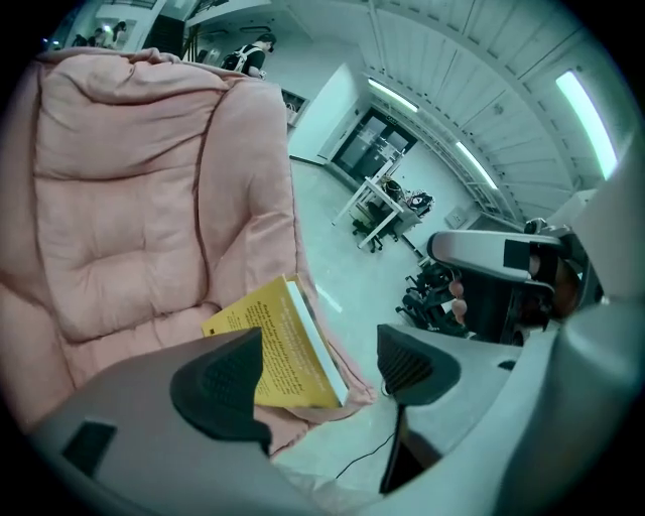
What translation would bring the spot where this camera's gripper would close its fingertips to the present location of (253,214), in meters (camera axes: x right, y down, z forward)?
(-0.123, -0.125, 0.142)

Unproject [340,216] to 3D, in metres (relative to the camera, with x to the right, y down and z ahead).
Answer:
(0.282, -0.516, 1.985)

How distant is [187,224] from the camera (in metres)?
0.237

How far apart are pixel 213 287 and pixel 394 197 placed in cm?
192.8

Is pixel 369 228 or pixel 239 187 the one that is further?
pixel 369 228

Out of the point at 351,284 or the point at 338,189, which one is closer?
the point at 351,284

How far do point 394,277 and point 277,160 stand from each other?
2402 millimetres

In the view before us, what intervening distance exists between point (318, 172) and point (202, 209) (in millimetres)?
4010

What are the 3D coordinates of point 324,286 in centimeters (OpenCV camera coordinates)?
(4.5, 28.7, 134.8)

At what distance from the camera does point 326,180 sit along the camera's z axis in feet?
11.458

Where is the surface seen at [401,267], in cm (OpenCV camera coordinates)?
(154.7, 24.0, 264.7)

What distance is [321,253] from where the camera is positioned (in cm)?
162.8

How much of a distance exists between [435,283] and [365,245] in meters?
1.269

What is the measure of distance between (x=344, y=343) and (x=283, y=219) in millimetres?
1149

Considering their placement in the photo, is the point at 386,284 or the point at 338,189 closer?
the point at 386,284

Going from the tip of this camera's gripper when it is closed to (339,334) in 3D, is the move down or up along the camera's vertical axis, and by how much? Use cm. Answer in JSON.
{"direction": "down", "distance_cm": 57.4}

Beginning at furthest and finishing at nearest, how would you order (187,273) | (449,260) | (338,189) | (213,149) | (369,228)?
(338,189) > (369,228) > (187,273) > (213,149) > (449,260)

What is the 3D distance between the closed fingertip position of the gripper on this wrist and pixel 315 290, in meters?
0.183

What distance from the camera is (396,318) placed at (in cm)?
159.8

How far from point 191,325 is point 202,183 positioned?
285 millimetres

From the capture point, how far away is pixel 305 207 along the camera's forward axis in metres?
2.071

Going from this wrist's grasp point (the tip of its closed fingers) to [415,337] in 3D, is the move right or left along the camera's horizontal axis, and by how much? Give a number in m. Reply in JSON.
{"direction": "right", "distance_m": 0.034}

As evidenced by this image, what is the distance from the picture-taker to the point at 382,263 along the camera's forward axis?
7.504 ft

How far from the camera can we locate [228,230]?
10.23 inches

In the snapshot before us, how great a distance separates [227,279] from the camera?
261 mm

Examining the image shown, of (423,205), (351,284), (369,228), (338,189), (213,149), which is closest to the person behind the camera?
(213,149)

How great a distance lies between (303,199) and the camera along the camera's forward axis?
219.7 cm
